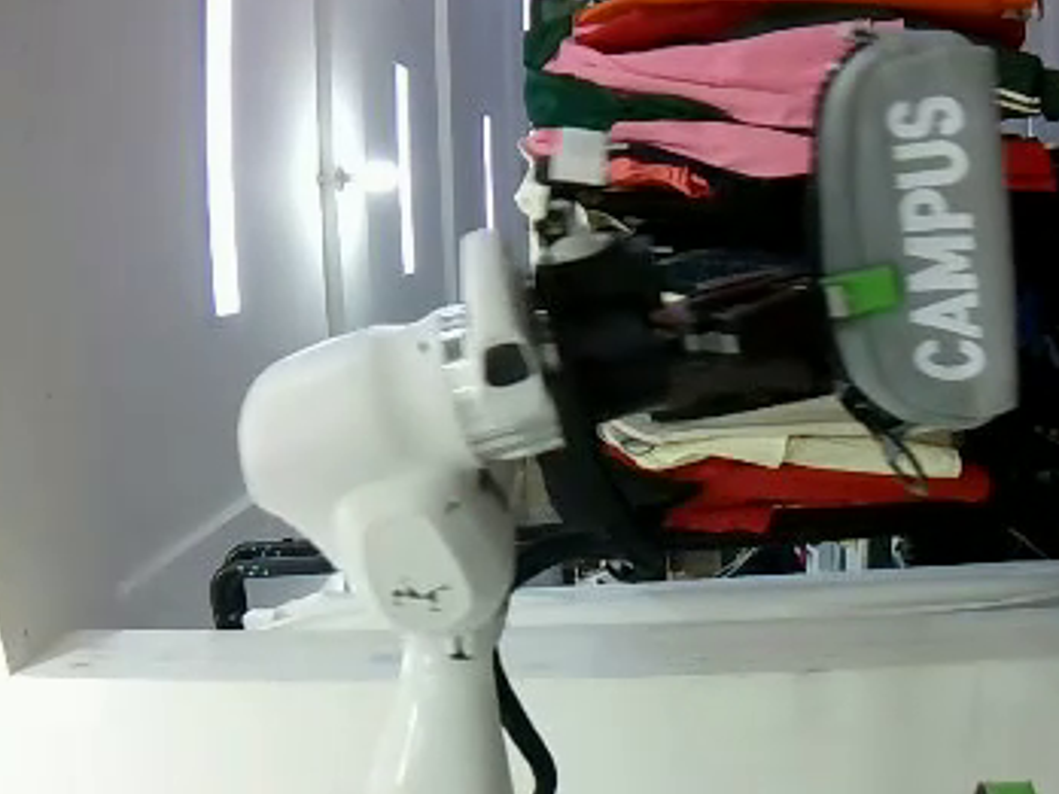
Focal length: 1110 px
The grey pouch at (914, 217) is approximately 10 cm in width.
